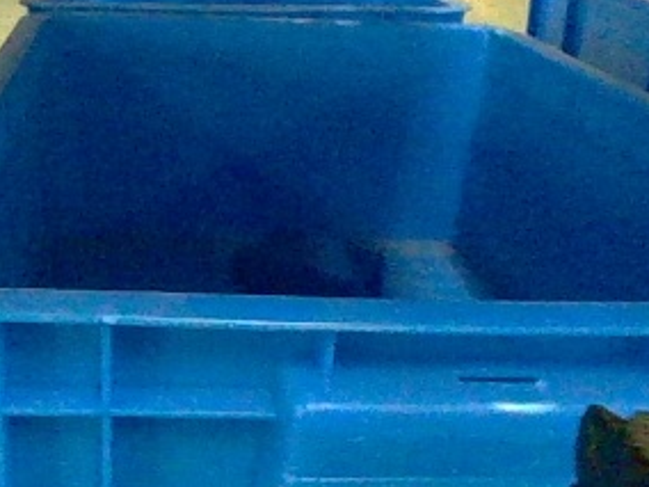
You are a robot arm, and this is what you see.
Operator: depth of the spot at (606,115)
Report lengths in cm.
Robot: About 47.0 cm
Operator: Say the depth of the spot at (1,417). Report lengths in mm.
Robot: About 214 mm
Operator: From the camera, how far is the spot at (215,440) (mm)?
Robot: About 229 mm
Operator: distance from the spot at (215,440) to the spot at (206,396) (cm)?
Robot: About 1.4 cm
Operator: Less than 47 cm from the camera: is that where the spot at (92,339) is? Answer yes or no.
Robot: Yes
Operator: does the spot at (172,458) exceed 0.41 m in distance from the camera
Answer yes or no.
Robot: No
